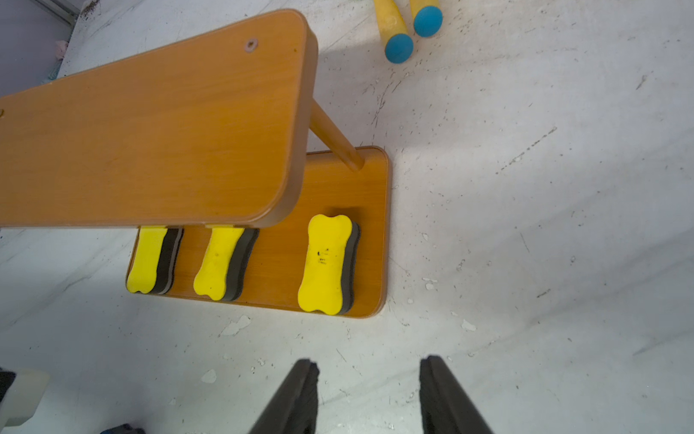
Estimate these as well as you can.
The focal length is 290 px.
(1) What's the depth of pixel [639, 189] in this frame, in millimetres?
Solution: 181 millimetres
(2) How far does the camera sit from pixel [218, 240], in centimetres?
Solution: 27.4 centimetres
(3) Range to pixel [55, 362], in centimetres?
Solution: 36.9 centimetres
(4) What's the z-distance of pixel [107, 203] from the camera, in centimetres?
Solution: 15.3 centimetres
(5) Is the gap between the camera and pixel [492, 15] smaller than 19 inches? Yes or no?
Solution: yes
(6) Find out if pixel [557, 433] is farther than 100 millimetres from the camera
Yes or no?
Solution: yes
